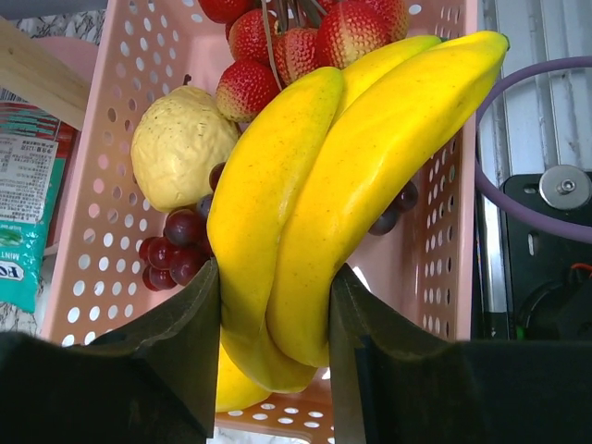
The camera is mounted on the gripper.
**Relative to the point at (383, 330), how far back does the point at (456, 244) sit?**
0.085 m

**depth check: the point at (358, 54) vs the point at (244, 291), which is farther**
the point at (358, 54)

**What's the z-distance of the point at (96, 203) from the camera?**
0.211 m

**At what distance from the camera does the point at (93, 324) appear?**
0.215 m

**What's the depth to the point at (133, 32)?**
0.232 m

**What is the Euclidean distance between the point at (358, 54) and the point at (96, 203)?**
0.167 m

